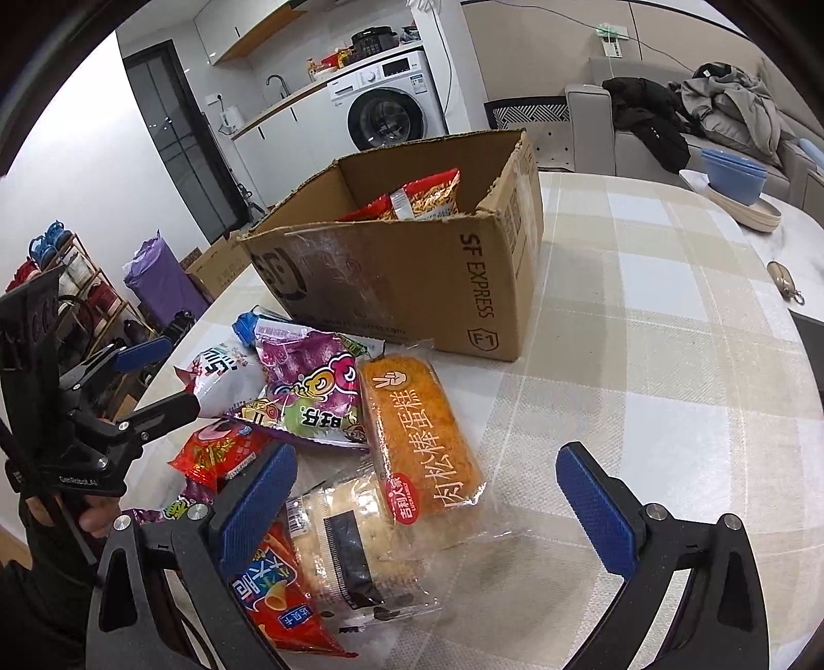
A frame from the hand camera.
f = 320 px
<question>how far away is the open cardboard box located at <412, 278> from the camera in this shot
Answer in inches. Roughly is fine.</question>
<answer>Approximately 7 in</answer>
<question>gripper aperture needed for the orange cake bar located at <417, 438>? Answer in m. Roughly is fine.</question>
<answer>Approximately 0.05 m</answer>
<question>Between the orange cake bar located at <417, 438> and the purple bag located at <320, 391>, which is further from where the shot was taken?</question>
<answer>The purple bag</answer>
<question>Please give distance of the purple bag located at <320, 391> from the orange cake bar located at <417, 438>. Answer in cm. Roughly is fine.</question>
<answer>Approximately 8 cm</answer>
